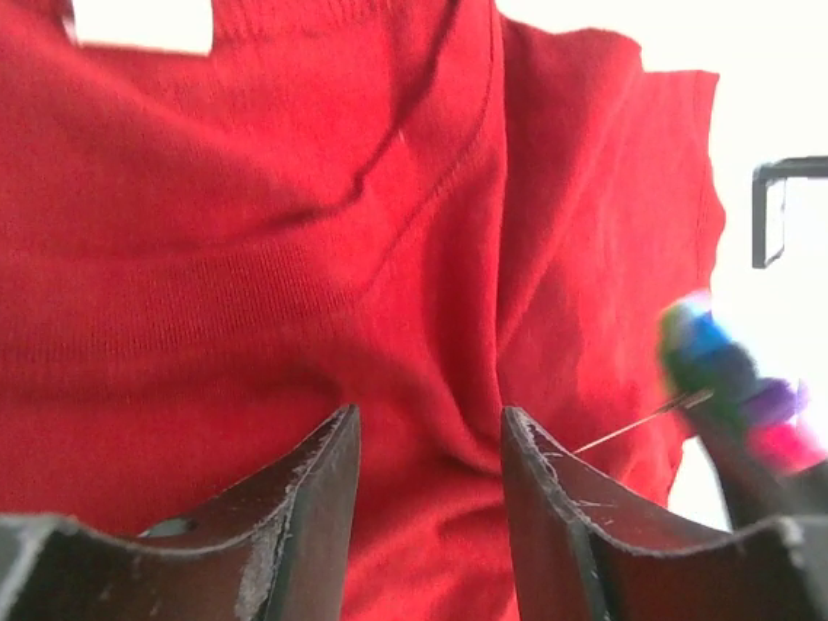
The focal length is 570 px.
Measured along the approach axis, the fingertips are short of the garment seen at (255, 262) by 1.1 cm.
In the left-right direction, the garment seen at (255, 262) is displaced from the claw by 3.6 cm left.
